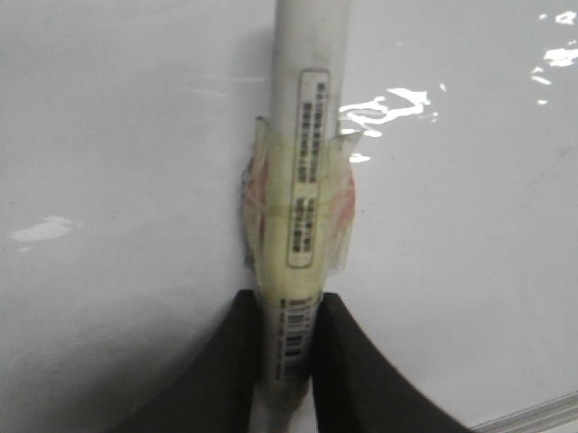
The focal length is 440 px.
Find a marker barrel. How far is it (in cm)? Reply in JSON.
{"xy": [302, 217], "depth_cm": 9.7}
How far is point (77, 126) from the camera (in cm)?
11.4
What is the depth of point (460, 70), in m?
0.12
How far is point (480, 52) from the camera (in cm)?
12.1
